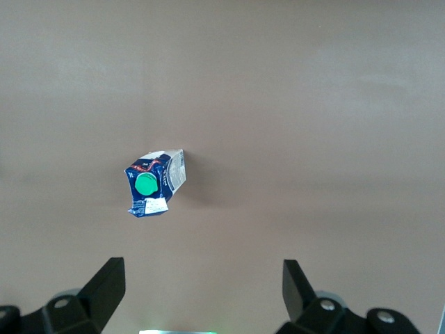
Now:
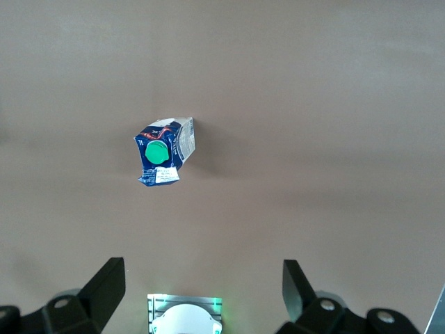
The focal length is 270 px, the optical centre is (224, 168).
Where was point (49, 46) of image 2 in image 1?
[47, 86]
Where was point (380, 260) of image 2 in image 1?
[376, 287]
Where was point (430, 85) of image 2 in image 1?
[406, 114]
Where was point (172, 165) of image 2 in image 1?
[161, 196]
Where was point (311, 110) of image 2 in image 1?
[296, 140]
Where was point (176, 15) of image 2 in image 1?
[166, 56]
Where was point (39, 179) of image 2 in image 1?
[32, 213]
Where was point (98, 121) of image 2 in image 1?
[91, 155]
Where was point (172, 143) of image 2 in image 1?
[162, 175]
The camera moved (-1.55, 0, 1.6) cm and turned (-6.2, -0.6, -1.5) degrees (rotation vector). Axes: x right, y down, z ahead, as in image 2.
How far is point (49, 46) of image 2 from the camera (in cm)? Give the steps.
Same point in image 1: (47, 86)
Lens distortion: small
Without the rotation = (47, 86) rotated by (6.2, 0.6, 1.5) degrees = (47, 49)
Parallax in y = 49 - 46 = 3 px, too small to triangulate
Depth by eye: about 51.7 cm
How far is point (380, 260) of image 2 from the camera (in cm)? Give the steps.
Same point in image 1: (376, 287)
Lens distortion: small
Without the rotation = (376, 287) rotated by (6.2, 0.6, 1.5) degrees = (371, 258)
Parallax in x = 371 - 380 = -9 px, too small to triangulate
Depth by eye: about 65.8 cm
